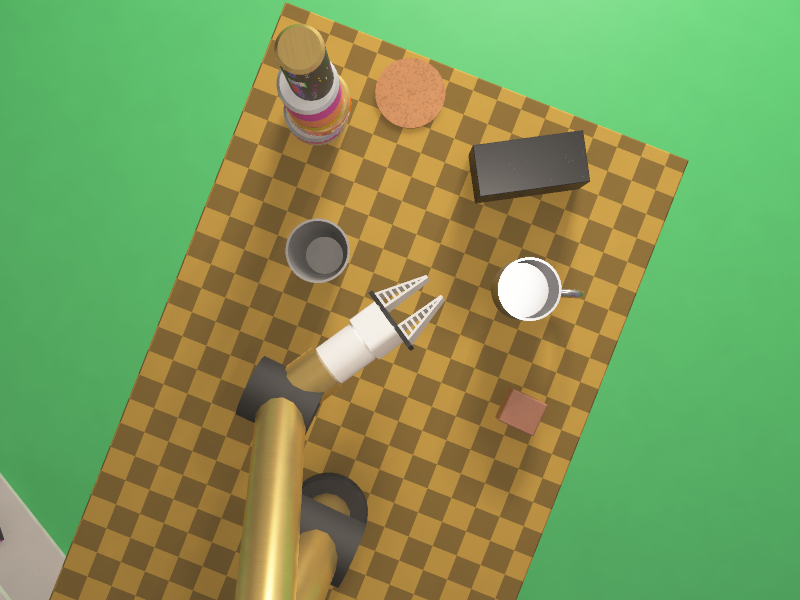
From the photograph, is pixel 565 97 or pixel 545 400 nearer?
pixel 545 400

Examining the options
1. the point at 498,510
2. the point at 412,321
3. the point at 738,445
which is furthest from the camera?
the point at 738,445

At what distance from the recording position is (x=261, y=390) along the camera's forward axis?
45.24 inches

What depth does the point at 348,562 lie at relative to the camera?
42.94 inches

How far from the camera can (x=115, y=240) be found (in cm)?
196.8

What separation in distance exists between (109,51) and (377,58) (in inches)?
35.69

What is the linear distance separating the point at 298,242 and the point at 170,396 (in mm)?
281

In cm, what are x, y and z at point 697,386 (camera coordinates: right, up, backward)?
(61.6, -17.9, -196.5)

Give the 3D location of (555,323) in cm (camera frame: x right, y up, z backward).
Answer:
(21.2, -3.2, -129.1)

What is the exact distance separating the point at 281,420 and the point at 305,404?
43 millimetres

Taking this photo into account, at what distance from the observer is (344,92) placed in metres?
1.223

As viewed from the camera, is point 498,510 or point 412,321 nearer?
point 412,321

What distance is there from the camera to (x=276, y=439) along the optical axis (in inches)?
43.16

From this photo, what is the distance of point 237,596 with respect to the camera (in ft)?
3.124

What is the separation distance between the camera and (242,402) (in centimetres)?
115.3

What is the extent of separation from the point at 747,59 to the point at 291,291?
3.954ft

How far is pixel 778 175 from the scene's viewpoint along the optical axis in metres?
1.968
